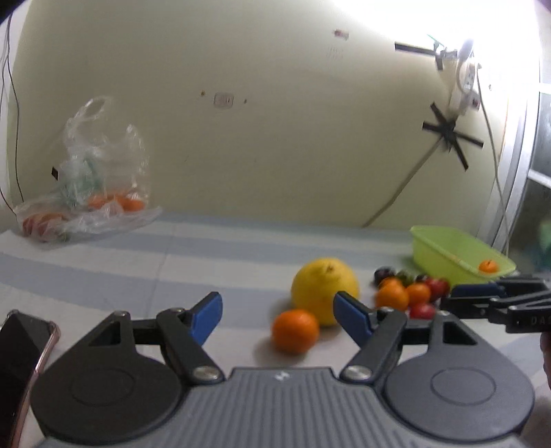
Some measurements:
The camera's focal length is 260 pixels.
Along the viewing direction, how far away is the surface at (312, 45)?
~15 inches

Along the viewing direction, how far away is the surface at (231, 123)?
~17 inches

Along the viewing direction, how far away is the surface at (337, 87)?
~17 inches

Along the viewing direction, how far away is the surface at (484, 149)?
~21 inches

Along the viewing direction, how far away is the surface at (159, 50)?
~13 inches

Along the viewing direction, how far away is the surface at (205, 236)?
~15 inches

